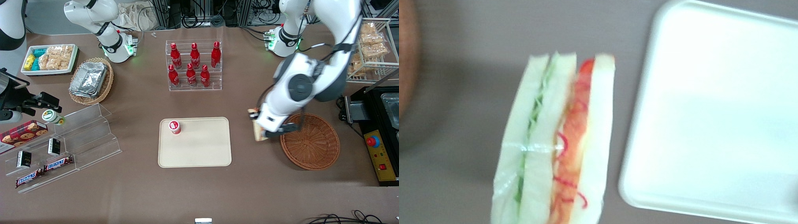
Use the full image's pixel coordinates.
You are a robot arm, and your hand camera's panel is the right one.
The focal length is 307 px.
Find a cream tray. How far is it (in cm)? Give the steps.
Location: (729, 119)
Edges: (727, 219), (756, 13)
Apparent size = √((756 - 727)² + (219 - 13)²) = 208 px
Actual size ≈ 27.2 cm
Depth = focal length × actual size / apparent size = 307 × 27.2 / 208 = 40.1 cm
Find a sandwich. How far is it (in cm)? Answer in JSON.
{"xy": [555, 174], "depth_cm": 12.6}
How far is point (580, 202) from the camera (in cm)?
12.4
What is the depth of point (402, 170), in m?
0.40
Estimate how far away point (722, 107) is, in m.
0.38
